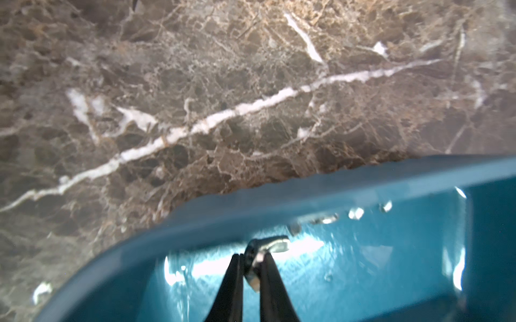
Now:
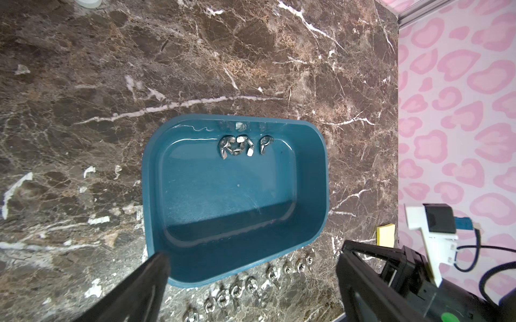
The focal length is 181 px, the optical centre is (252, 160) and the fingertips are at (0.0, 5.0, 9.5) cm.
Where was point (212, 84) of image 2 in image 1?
[258, 66]
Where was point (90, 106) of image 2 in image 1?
[15, 173]
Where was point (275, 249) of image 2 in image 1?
out of view
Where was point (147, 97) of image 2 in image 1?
[119, 129]
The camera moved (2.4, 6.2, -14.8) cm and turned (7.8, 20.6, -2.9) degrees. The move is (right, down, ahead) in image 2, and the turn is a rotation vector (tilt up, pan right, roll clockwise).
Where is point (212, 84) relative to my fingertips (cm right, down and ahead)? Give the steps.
Same point in image 1: (258, 66)
Lens distortion: small
Corrected for the turn = (258, 66) rotated by (-7.8, -20.6, 2.9) degrees = (197, 91)
Parallax in x = 197 - 212 = -15 px
Pixels from centre = 197 - 252 = -55 px
Depth = (focal length × move right - pixels from centre × move ahead) / parallax = (181 × 2.4 - (-55) × (-14.8)) / (-15) = (434.4 - 814) / (-15) = -379.6 / (-15) = 25.3 cm
Right of the camera ≈ -5.6 cm
Down from the camera ≈ -9.9 cm
From the fingertips = (right, down, depth) - fingertips = (-5.6, -9.9, 25.3) - (0.0, 5.0, 9.5) = (-5.6, -14.9, 15.8) cm
Between the fingers? no
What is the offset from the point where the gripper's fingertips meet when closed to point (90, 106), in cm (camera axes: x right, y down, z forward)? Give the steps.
Same point in image 1: (15, 173)
Lens distortion: small
Corrected for the turn = (15, 173) rotated by (-7.8, -20.6, 2.9) degrees = (-367, 199)
Parallax in x = -367 - 90 = -457 px
Pixels from centre = -367 - 252 = -619 px
Depth = (focal length × move right - pixels from centre × move ahead) / parallax = (181 × 2.4 - (-619) × (-14.8)) / (-457) = (434.4 - 9161.2) / (-457) = -8726.8 / (-457) = 19.1 cm
Right of the camera ≈ -17.1 cm
Down from the camera ≈ -5.3 cm
From the fingertips = (right, down, depth) - fingertips = (-17.1, -5.3, 19.1) - (0.0, 5.0, 9.5) = (-17.1, -10.3, 9.6) cm
Between the fingers? no
